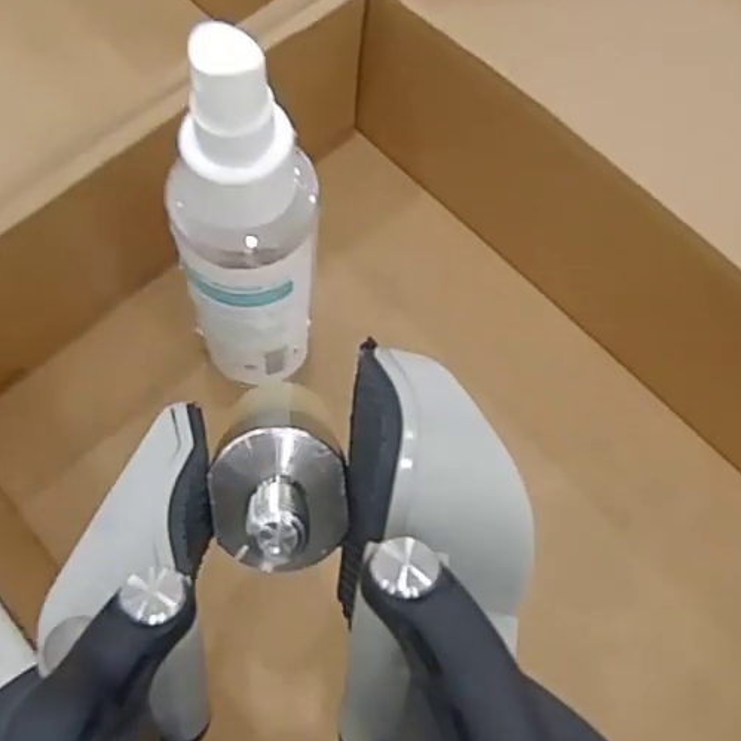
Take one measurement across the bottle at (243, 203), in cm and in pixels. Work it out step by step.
Actual size ≈ 3.7 cm
Endpoints: (167, 203), (318, 203)
Size in pixels = 318 - 167 = 151 px
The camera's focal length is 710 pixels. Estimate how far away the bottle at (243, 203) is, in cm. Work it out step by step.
Distance = focal length * actual size / size in pixels = 710 * 3.7 / 151 = 17.4 cm
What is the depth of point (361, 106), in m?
0.28
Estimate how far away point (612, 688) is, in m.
0.23
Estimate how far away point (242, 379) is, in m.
0.25
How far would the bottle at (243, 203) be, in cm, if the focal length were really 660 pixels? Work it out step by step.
Distance = focal length * actual size / size in pixels = 660 * 3.7 / 151 = 16.2 cm
